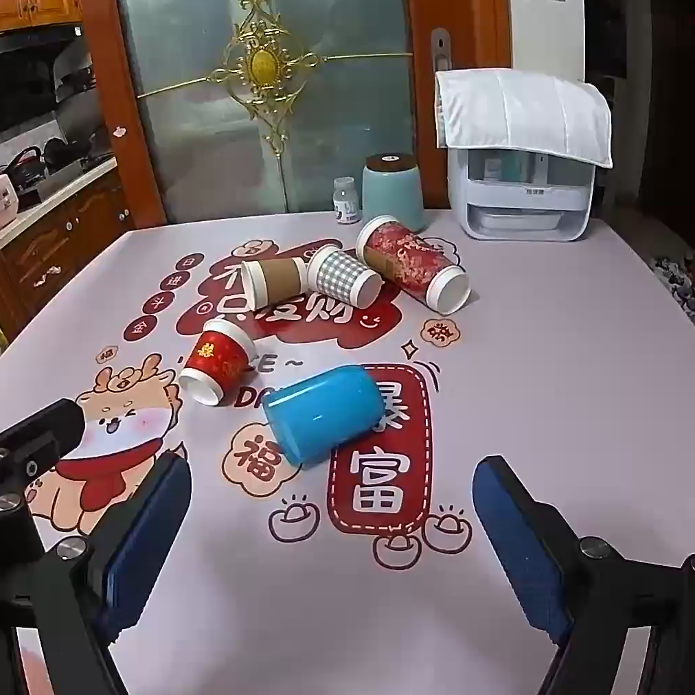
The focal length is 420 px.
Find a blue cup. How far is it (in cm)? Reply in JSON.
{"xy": [326, 410], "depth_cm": 38.0}
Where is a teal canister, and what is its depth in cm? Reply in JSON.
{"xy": [391, 178], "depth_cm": 67.1}
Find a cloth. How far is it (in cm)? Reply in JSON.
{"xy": [483, 106], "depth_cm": 54.6}
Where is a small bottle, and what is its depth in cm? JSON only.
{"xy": [345, 199], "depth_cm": 78.3}
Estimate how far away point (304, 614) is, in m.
0.286
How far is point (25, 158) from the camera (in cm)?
141.0
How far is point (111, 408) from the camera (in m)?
0.483
